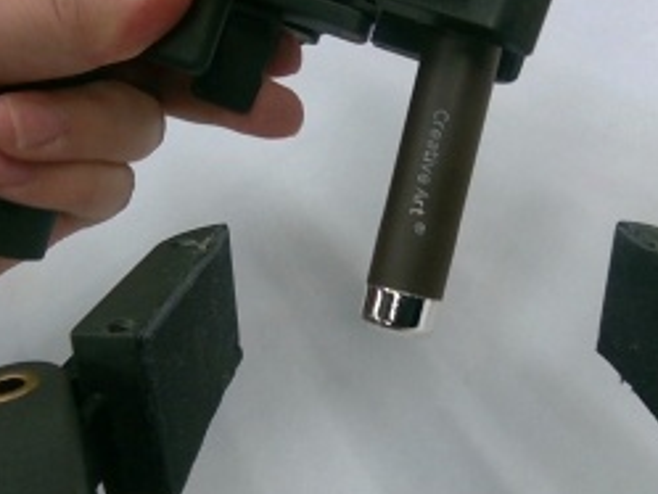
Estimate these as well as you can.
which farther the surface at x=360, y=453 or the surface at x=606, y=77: surface at x=606, y=77
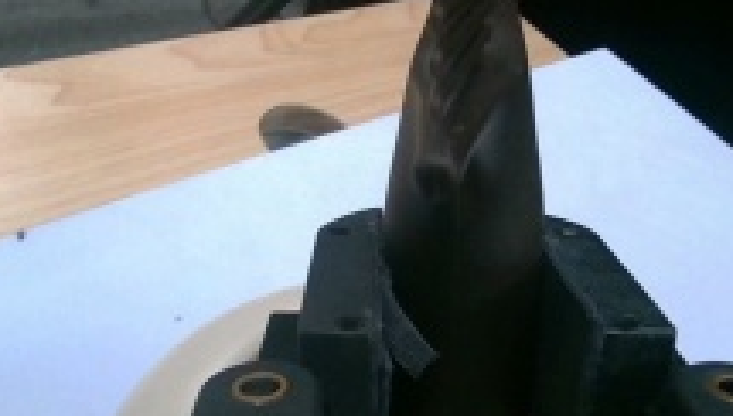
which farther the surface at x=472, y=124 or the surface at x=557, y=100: surface at x=557, y=100
